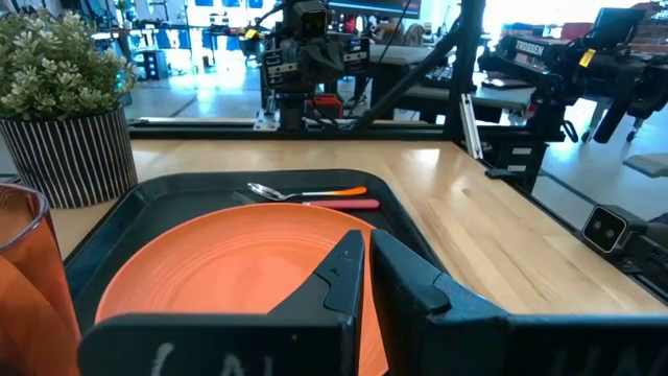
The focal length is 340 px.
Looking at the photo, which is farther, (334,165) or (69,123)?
(334,165)

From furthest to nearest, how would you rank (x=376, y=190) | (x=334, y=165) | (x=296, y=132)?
(x=296, y=132) > (x=334, y=165) > (x=376, y=190)

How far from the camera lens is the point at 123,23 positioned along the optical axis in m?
4.90

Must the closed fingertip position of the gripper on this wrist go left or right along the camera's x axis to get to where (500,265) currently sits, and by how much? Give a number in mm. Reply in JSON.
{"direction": "right", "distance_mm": 171}

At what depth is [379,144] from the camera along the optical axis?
2.399ft

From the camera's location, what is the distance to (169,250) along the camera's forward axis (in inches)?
12.85

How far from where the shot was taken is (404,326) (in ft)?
0.23

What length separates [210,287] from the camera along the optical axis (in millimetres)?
311

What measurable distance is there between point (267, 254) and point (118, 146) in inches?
10.63

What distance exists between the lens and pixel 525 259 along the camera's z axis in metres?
0.38

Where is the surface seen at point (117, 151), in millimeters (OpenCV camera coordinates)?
(-297, -54, 453)

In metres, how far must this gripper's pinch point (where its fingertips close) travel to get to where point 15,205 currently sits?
0.16

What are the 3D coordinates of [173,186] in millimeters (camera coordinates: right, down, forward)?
(-237, -7, 489)

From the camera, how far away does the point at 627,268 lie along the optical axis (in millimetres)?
365

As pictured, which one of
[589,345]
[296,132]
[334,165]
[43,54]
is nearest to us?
[589,345]

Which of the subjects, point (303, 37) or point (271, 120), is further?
point (271, 120)

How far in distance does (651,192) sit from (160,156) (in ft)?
10.89

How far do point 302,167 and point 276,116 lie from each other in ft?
0.88

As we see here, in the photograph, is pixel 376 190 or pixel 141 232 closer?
pixel 141 232

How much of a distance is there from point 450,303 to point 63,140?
0.49m

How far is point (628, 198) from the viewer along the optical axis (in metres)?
2.43

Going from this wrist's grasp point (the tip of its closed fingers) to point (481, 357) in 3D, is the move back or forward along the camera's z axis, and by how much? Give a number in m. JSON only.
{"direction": "back", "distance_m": 0.069}

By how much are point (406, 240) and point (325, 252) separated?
0.10 meters

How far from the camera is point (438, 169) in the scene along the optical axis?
61.3 centimetres

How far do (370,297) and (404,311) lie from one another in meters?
0.22

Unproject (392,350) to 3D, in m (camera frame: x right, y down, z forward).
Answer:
(0.014, 0.039, 0.082)

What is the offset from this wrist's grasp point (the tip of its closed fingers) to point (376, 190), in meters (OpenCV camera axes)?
(0.049, -0.020, 0.399)
